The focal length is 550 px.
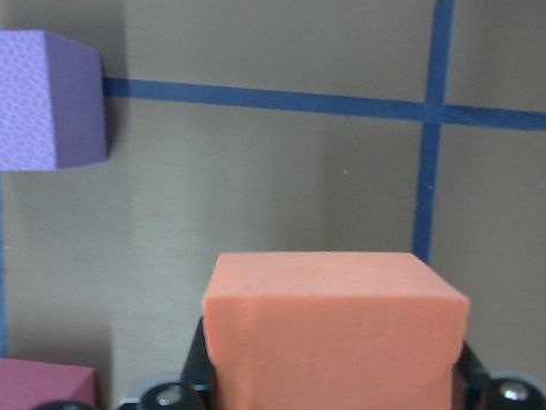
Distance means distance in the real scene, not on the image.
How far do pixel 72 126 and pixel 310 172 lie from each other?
12.0 cm

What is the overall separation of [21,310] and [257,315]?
24.3 centimetres

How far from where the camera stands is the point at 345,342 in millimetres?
123

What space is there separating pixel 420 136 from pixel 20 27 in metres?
0.219

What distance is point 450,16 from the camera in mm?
272

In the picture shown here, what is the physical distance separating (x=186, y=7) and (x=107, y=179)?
0.101m

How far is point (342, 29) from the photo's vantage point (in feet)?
0.914

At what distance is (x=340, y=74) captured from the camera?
0.282 meters

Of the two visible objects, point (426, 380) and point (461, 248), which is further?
point (461, 248)

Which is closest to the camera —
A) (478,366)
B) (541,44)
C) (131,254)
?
(478,366)

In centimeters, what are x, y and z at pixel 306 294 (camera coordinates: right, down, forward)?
(0.7, 2.0, 12.2)

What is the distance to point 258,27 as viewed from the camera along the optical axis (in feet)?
0.926

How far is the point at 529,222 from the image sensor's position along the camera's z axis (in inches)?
11.22

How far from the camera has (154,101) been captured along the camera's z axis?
0.293 meters

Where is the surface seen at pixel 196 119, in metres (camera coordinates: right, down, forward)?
(-0.041, -0.045, 0.292)

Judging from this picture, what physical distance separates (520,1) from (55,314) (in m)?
0.301

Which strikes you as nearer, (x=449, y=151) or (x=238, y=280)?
(x=238, y=280)

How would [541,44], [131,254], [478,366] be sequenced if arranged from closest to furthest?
[478,366], [541,44], [131,254]

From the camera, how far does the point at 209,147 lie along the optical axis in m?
0.294

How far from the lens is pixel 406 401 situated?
12.5cm

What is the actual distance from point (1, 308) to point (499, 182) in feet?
0.941

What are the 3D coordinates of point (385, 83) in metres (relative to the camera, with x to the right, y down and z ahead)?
(0.058, -0.063, 0.280)
